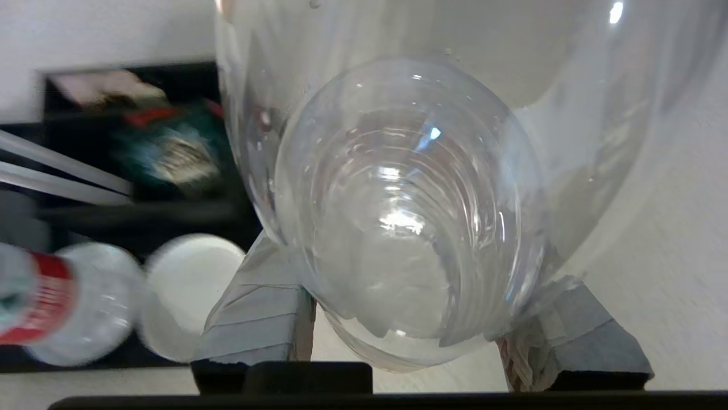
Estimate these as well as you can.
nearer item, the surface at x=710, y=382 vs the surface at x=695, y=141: The surface at x=710, y=382
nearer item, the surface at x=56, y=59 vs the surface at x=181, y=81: The surface at x=181, y=81
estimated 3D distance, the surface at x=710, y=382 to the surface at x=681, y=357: 22 mm
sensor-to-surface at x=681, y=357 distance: 264 mm
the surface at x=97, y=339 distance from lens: 272 mm
